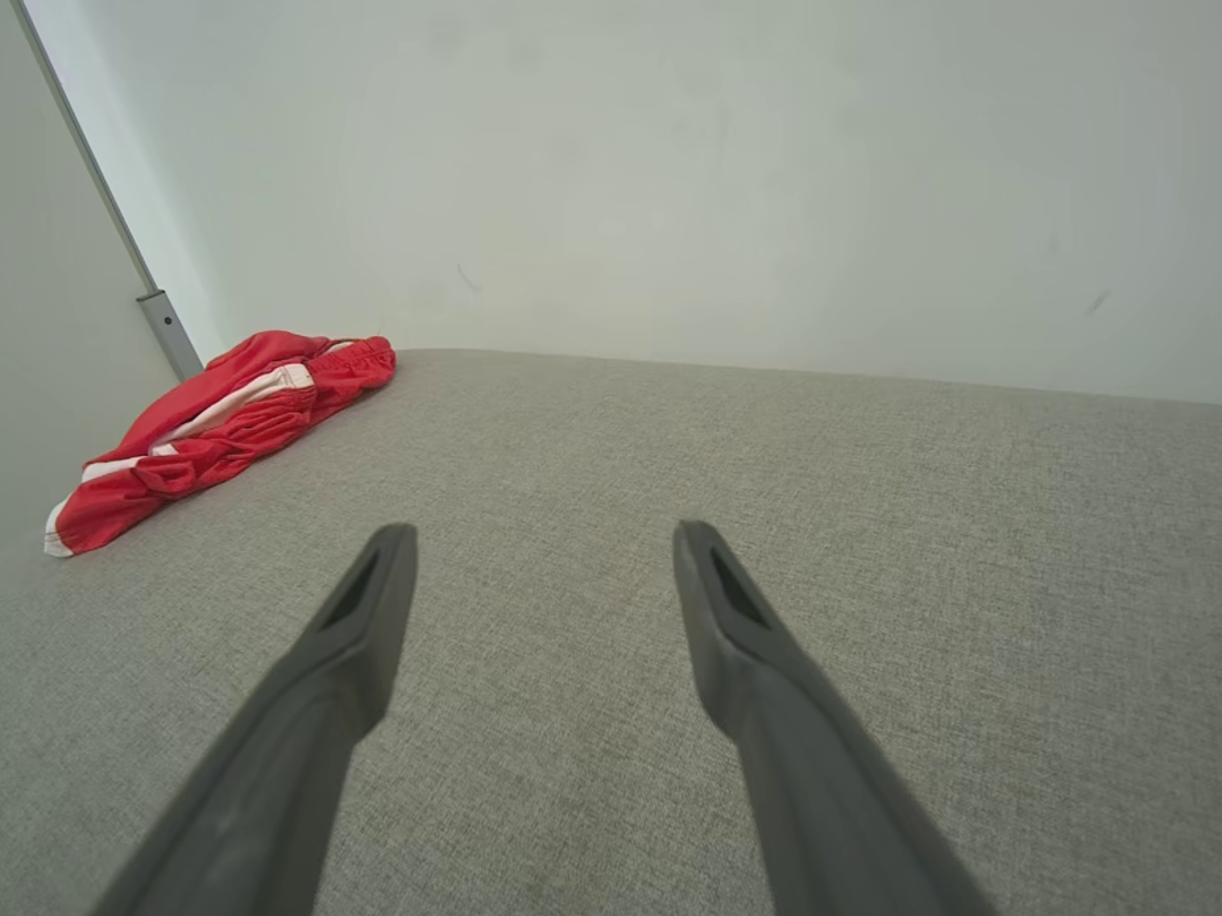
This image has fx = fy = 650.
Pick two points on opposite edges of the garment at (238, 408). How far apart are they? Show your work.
True size ≈ 25.9 cm
Endpoints: (46, 528), (353, 338)
Size in pixels = sqrt((353 - 46)^2 + (528 - 338)^2) = 361 px
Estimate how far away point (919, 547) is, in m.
0.226
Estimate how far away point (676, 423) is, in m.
0.342
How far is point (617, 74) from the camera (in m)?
0.516
